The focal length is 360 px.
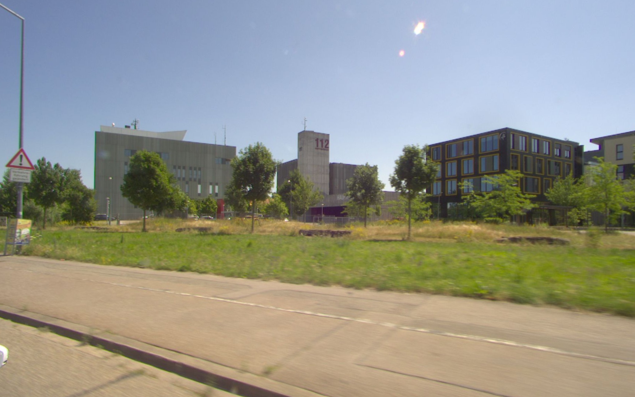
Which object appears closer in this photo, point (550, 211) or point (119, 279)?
point (119, 279)

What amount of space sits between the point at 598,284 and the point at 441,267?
117 inches

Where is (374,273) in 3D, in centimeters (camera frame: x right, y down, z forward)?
(114, 145, 719)

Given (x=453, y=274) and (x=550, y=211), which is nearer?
(x=453, y=274)

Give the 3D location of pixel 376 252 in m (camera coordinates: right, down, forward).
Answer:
(2.11, 1.86, 12.82)

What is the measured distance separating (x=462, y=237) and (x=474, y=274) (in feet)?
39.6

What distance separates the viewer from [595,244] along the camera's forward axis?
16157mm

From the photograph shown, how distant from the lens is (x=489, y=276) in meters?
7.36

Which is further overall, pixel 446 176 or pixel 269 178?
pixel 446 176

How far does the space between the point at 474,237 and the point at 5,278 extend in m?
22.6

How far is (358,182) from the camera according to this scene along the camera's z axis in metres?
38.1

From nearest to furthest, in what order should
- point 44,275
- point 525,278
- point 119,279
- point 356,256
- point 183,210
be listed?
point 525,278, point 119,279, point 44,275, point 356,256, point 183,210

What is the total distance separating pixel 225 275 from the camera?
27.7ft

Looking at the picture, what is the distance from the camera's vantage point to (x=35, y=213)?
181ft

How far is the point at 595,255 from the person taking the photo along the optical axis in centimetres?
1290

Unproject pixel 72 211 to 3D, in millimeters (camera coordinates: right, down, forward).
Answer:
(-31772, 1676, 47952)

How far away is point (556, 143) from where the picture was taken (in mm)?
66757

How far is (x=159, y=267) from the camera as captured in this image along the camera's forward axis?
9.60 metres

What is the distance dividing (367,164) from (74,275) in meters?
32.5

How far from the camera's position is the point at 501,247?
17.2m

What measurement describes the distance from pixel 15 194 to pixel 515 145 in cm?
7945

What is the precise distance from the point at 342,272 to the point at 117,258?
6984mm

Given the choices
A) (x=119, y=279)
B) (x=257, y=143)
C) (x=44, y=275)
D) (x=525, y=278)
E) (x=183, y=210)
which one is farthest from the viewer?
(x=183, y=210)
